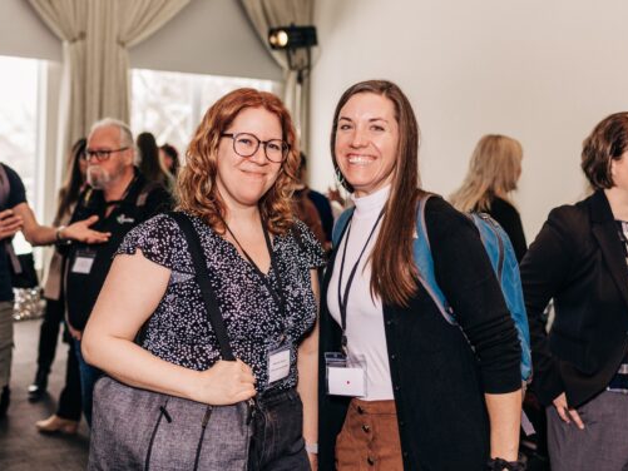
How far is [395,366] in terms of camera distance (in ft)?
5.83

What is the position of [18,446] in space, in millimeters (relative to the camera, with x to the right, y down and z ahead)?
(-1584, 1131, 4154)

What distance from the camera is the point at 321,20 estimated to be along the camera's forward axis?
8977 millimetres

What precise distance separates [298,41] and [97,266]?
6058 mm

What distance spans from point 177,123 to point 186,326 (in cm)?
725

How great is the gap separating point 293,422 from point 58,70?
694cm

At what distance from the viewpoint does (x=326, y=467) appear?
1.95 metres

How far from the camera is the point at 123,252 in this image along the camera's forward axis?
1.64m

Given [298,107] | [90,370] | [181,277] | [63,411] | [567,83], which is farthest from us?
[298,107]

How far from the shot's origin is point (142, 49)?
8255 millimetres

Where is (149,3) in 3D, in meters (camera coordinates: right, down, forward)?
(-1.72, -2.44, 8.15)

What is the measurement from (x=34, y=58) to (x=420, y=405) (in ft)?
23.0

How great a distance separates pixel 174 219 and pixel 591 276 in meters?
1.33

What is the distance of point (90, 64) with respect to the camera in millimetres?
7821

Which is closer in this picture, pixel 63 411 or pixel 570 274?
pixel 570 274

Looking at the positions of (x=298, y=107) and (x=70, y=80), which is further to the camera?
(x=298, y=107)

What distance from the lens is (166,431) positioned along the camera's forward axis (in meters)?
1.61

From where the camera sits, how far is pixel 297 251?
1949mm

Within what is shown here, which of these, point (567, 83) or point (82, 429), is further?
point (567, 83)

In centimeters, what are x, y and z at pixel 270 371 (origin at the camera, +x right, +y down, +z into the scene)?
(-10, 31, 175)

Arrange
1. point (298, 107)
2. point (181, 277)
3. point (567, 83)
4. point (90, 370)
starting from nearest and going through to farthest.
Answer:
point (181, 277)
point (90, 370)
point (567, 83)
point (298, 107)

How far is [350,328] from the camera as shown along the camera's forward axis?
188 centimetres

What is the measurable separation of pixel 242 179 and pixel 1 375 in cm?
240
